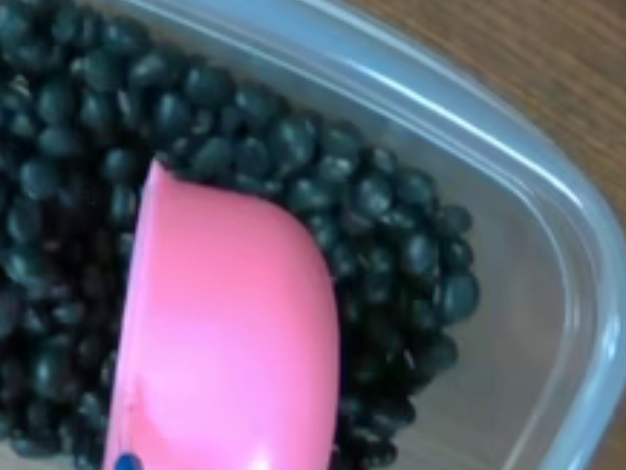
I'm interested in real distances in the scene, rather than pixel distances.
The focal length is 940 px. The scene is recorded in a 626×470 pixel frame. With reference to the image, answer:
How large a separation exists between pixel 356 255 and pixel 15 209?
79mm

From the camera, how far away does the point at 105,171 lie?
185 millimetres

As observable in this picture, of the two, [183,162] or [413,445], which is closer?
[183,162]

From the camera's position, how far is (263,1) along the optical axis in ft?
0.51

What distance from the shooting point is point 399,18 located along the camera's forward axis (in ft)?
0.78

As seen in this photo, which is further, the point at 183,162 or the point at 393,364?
the point at 393,364

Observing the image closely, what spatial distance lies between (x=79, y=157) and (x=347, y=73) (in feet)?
0.19

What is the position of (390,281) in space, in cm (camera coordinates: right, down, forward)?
(1.7, 1.0, 21.9)

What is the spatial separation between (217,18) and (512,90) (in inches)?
4.54

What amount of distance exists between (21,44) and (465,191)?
126mm

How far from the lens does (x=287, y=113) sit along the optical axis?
0.647 ft

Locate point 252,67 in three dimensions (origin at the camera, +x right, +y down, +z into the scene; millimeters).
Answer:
(-13, -34, 189)

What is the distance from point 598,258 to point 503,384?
93mm

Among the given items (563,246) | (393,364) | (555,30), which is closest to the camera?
(563,246)

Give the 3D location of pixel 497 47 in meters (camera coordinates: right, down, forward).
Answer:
(0.045, -0.048, 0.245)

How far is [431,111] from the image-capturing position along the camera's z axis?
0.17 metres

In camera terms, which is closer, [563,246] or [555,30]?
[563,246]

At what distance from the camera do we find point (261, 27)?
15.5cm

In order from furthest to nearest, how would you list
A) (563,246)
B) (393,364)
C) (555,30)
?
(555,30) → (393,364) → (563,246)

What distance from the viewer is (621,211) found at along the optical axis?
10.36 inches

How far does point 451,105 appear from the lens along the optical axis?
16.7 cm

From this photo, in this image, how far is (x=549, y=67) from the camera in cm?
24.9

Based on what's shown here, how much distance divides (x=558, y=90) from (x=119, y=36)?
125 mm
